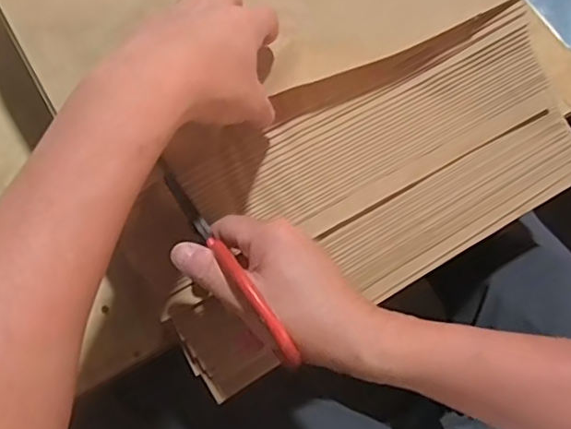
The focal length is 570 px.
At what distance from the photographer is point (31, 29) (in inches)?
15.32

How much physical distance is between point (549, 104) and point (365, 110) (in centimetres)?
16.7

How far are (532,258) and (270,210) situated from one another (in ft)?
1.019

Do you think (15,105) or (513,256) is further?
(513,256)

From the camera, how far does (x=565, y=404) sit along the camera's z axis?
1.043ft

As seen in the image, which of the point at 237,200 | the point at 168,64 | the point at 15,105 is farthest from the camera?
the point at 15,105

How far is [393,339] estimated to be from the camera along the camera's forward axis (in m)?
0.329

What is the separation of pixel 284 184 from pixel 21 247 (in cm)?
23.7

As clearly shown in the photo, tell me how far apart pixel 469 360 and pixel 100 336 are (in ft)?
0.938

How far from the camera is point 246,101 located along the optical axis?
32.0 centimetres

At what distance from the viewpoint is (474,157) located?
488mm

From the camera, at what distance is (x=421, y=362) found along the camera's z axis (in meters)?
0.324

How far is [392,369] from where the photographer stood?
12.68 inches

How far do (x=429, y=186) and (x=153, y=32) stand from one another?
0.270 m

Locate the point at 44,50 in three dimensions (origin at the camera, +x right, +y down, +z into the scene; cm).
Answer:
(-17.4, -11.9, 39.0)

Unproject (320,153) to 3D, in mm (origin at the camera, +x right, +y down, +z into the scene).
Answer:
(25, -47, 434)

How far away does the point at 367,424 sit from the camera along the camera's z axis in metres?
0.592

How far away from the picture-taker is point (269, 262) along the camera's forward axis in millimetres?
339

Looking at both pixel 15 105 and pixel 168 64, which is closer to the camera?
pixel 168 64

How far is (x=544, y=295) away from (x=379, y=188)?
0.757 ft

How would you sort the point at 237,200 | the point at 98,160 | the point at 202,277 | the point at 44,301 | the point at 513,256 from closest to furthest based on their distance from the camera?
1. the point at 44,301
2. the point at 98,160
3. the point at 202,277
4. the point at 237,200
5. the point at 513,256

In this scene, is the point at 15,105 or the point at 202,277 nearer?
the point at 202,277

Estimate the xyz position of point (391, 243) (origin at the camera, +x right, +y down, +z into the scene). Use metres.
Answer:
(0.082, 0.021, 0.463)
